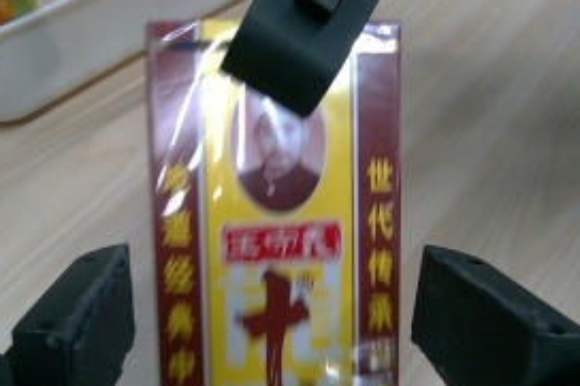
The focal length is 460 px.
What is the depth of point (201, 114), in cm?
10.9
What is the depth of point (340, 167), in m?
0.111
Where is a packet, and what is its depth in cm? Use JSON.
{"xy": [276, 203], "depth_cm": 11.1}
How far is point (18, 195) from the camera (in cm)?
20.5
